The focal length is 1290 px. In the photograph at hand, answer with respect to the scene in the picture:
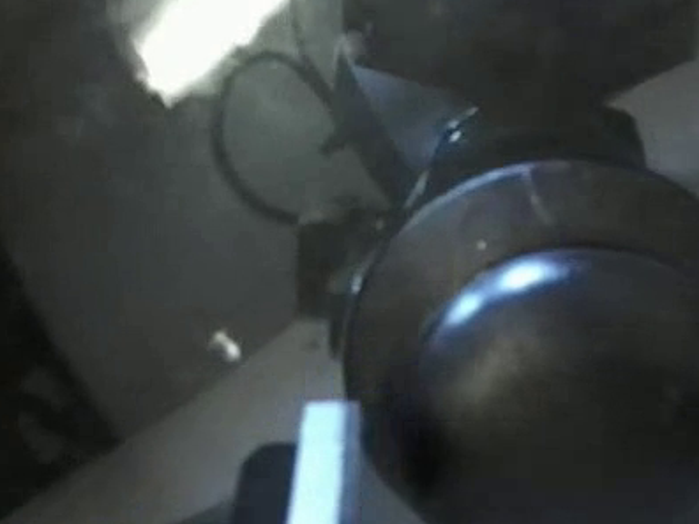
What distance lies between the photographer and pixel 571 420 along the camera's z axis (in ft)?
0.507

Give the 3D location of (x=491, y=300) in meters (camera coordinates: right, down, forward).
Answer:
(0.017, 0.005, 0.154)

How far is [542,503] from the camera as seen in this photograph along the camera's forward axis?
156 millimetres

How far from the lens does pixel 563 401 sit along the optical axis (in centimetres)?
15.4

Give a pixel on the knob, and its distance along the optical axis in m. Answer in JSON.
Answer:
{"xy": [565, 420], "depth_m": 0.155}

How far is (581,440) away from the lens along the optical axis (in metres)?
0.155

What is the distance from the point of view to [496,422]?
0.155m

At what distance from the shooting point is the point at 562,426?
0.155 m

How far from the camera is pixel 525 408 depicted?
0.508 ft

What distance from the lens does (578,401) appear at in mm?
154

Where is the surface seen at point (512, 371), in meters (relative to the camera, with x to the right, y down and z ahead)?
(0.020, 0.013, 0.154)
